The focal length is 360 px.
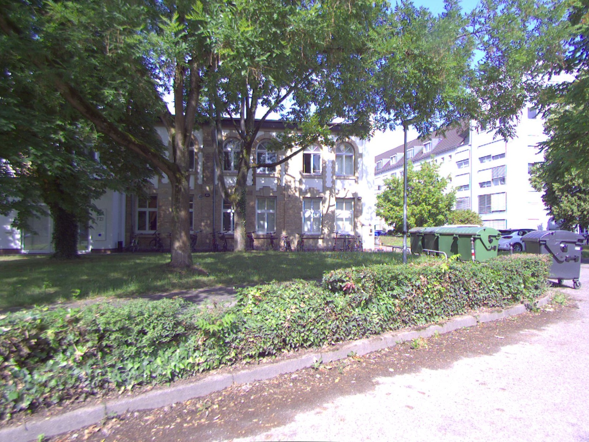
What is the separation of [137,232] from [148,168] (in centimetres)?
671

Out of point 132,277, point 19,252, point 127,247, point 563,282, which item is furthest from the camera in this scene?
point 127,247

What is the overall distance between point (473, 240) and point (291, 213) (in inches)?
456

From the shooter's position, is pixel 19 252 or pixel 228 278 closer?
pixel 228 278

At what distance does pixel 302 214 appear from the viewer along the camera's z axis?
75.3ft

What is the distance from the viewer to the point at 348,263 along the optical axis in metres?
11.1

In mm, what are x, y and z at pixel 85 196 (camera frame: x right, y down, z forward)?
(-6791, -766, 11839)

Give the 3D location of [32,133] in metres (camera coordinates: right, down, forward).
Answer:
(-6.98, -2.23, 9.71)

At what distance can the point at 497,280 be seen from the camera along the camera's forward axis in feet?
20.2

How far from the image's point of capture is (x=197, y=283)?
757 cm

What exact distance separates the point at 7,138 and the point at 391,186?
116 feet

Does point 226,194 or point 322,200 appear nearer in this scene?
point 226,194

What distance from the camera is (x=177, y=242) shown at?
2198 centimetres

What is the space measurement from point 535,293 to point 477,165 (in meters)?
45.5

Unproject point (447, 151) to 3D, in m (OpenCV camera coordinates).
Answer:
(22.48, -9.78, 53.16)

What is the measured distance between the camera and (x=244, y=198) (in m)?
16.9

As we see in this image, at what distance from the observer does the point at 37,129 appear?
9213mm

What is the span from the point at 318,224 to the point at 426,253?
937cm

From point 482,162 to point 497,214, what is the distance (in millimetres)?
7024

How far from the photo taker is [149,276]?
8158 millimetres

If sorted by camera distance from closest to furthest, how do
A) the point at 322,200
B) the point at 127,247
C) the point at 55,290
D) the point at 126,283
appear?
the point at 55,290, the point at 126,283, the point at 127,247, the point at 322,200

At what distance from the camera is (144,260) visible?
1161 cm

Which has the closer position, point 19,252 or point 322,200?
point 19,252
